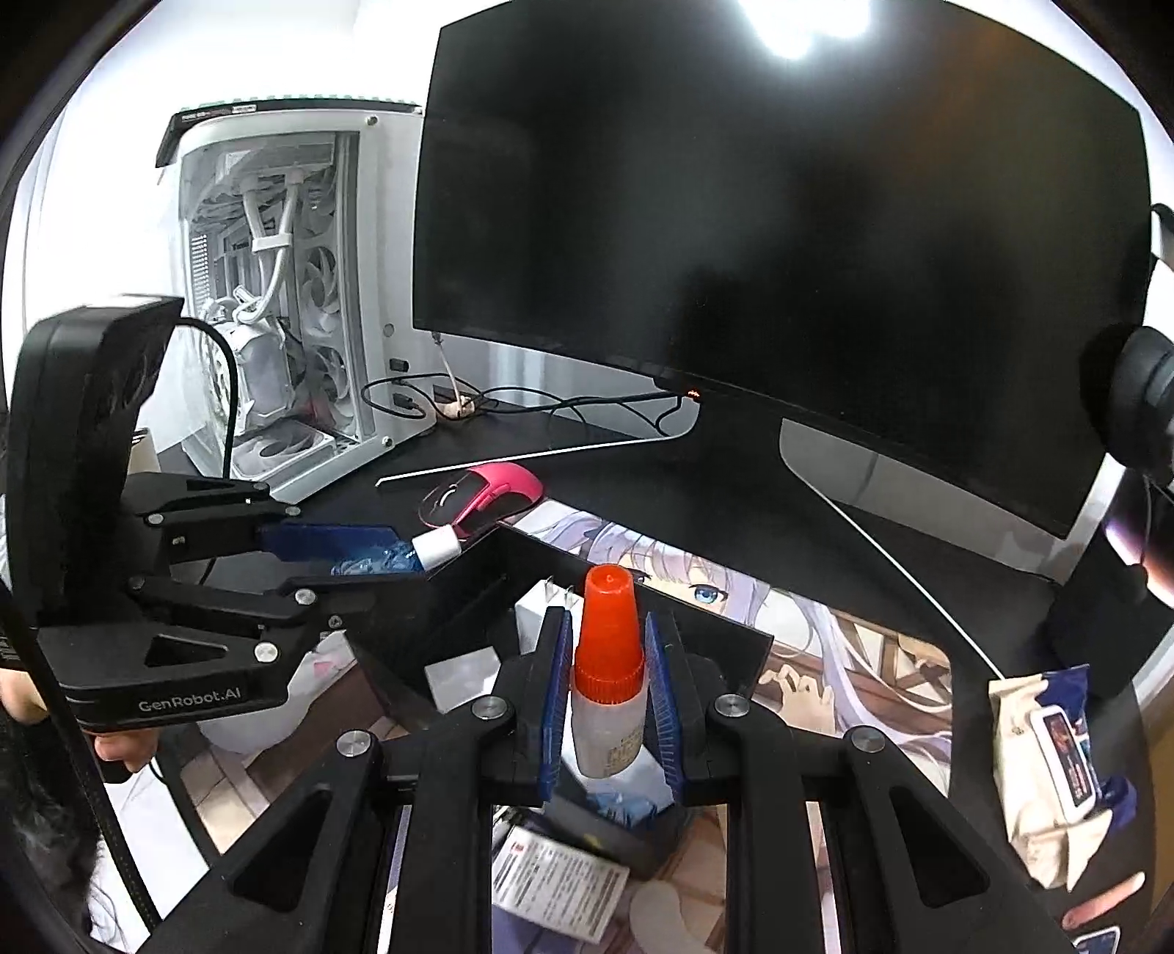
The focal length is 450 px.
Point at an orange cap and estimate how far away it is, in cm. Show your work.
Location: (609, 657)
Endpoints: (606, 703), (615, 566)
Span in the image = sqrt((615 - 606)^2 + (703 - 566)^2) = 137 px
True span ≈ 3.5 cm
Depth = focal length * true span / span in the image = 450 * 3.5 / 137 = 11.5 cm
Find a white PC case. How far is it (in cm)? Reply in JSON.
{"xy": [295, 197], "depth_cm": 26.2}
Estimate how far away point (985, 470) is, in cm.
21.7
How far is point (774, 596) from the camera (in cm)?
32.9
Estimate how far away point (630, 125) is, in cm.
22.5
